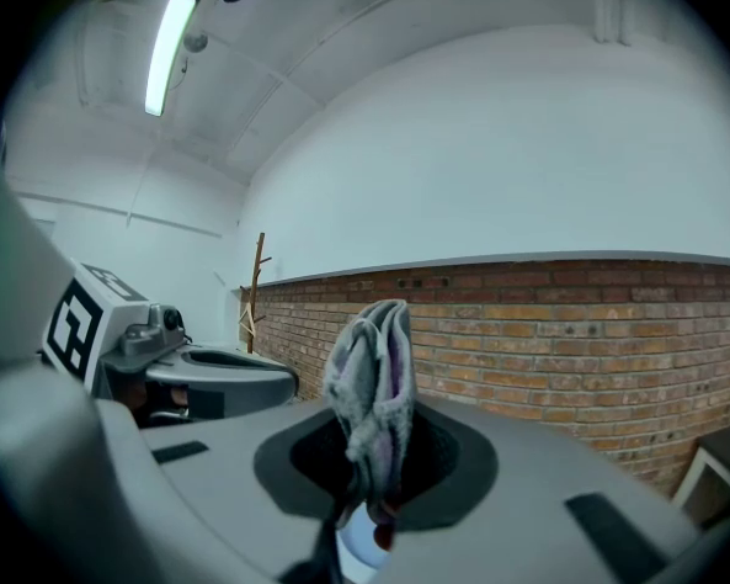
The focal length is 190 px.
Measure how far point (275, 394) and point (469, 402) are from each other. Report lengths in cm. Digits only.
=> 72.8
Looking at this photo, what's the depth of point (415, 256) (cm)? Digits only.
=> 64.0
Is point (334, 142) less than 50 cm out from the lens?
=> No.
